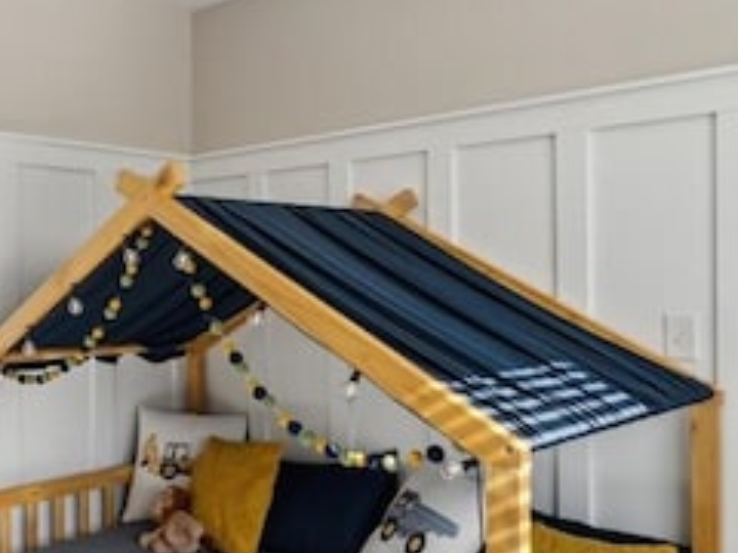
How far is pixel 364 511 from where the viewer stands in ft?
9.46

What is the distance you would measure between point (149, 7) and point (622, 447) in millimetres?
2563

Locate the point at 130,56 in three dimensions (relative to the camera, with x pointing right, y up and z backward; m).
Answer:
(-1.04, 0.95, -3.50)

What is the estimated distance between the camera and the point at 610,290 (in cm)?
257

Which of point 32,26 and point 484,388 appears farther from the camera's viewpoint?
point 32,26

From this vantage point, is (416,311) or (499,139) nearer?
(416,311)

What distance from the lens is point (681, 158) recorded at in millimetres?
2457

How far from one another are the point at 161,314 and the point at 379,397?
0.82 meters

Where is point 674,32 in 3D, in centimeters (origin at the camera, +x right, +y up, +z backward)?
(80, 67, -248)

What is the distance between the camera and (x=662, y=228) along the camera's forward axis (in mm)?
2482

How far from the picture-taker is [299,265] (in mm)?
1936

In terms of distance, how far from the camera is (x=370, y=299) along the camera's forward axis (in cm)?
195

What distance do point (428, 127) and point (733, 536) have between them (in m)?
1.48

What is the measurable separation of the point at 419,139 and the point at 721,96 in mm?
919

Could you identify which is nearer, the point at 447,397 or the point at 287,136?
the point at 447,397

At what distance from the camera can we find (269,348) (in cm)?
334

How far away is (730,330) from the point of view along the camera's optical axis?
239 cm

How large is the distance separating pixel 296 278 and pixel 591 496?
1246 mm

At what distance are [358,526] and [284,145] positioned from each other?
1458 millimetres

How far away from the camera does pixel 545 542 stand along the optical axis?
2348mm

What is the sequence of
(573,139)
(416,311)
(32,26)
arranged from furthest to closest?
1. (32,26)
2. (573,139)
3. (416,311)

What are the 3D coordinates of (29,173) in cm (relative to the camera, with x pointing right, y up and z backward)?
(-130, 39, -303)

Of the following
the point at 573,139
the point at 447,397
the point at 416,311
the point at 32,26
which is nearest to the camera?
the point at 447,397
